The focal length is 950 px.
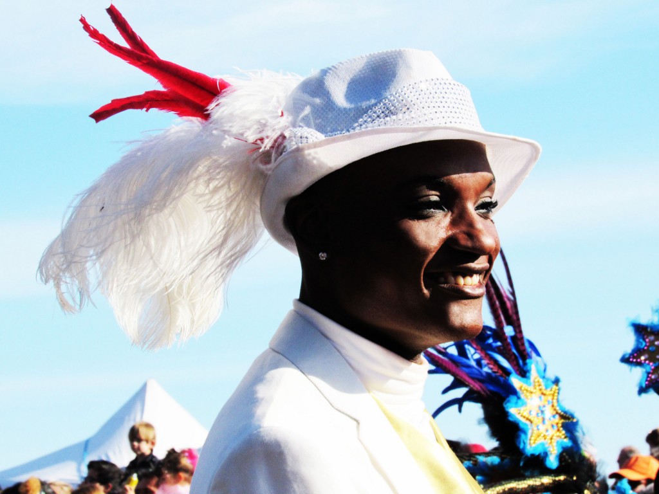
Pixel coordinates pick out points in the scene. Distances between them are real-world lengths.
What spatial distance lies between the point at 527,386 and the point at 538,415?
14 centimetres

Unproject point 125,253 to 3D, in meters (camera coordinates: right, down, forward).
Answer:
(-0.53, 0.02, 2.49)

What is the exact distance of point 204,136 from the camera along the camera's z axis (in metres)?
2.39

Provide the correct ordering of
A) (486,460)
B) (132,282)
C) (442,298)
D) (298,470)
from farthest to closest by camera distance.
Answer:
(486,460), (132,282), (442,298), (298,470)

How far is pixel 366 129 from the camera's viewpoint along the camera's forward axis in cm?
216

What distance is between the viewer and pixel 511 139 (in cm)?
249

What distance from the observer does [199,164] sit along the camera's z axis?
7.87 ft

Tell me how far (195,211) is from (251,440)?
89 cm

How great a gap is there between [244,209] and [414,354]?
587mm

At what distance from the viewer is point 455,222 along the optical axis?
7.22ft

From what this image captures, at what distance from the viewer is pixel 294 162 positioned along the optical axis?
7.36 ft

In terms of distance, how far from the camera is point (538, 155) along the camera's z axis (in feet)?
9.04

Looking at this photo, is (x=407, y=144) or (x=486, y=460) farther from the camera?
(x=486, y=460)

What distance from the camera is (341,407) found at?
2070 millimetres

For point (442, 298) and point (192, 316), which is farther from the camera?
point (192, 316)

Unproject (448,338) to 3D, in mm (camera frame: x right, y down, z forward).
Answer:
(277, 214, 2217)

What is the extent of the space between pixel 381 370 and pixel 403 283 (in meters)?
0.22

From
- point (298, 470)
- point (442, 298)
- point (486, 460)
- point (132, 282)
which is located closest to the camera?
point (298, 470)

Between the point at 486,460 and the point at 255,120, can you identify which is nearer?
the point at 255,120

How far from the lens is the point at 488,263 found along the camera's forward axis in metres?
2.29

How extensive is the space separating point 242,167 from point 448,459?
895mm

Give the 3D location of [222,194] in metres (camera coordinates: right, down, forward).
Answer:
(-0.28, -0.14, 2.47)

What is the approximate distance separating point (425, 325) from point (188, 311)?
2.72ft
